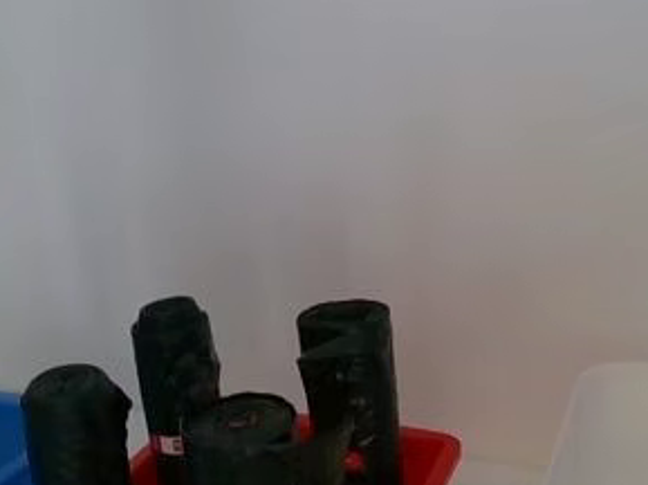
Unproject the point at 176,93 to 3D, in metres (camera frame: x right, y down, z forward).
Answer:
(-0.095, -0.096, 0.607)

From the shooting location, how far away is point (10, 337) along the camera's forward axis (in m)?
0.738

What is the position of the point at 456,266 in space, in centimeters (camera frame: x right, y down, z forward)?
(8.6, 1.5, 56.8)

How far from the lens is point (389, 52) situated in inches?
21.23

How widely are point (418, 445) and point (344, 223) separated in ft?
0.535

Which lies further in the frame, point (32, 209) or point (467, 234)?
point (32, 209)

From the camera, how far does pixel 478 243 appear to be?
556mm

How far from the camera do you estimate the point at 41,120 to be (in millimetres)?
655

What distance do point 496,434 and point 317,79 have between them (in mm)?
265

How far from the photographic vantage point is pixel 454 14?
0.515 meters

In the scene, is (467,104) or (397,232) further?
(397,232)

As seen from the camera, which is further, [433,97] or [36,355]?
[36,355]

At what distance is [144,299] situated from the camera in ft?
2.208

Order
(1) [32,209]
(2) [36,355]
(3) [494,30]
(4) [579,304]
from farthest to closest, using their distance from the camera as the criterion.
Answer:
(2) [36,355]
(1) [32,209]
(4) [579,304]
(3) [494,30]

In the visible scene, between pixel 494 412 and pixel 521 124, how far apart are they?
200mm

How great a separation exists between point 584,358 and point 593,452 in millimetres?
94

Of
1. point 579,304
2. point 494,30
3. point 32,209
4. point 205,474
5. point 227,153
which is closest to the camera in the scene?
point 205,474

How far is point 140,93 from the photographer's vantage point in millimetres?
617

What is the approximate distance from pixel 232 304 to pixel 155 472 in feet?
0.592

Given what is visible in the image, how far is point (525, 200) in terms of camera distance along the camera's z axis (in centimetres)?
53.5

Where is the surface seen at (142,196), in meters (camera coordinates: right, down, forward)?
(-0.125, -0.031, 0.644)

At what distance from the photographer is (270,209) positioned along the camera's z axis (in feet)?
1.994

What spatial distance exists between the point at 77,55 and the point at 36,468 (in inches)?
13.13
